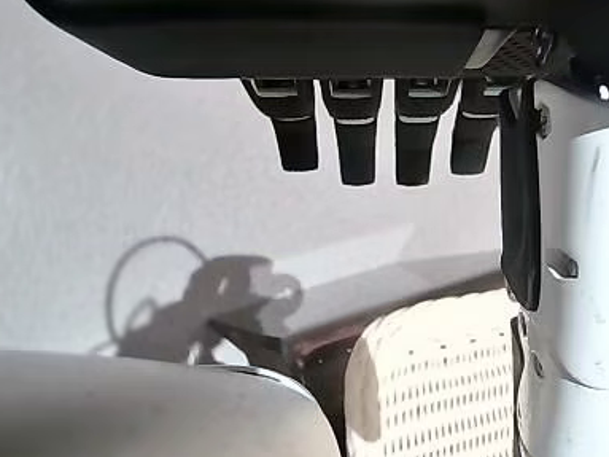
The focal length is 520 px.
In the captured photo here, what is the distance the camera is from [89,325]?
1.789 feet

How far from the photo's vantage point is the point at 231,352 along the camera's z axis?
22.54 inches

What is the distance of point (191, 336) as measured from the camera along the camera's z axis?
1.855 feet

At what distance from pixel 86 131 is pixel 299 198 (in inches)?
9.14

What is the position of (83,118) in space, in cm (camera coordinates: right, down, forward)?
(-22.7, -11.6, 58.6)

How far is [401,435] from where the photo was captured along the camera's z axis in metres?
0.278

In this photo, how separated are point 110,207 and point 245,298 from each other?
166mm

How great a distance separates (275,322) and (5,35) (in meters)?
0.410

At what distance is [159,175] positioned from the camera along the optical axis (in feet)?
1.938

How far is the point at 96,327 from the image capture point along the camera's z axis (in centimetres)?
54.6

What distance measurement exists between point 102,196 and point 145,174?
1.85 inches

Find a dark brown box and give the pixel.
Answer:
[294, 336]

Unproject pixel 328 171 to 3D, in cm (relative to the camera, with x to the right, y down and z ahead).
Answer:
(3.1, -7.1, 63.8)

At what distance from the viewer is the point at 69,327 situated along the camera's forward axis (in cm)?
54.1

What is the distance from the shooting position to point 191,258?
1.904 feet
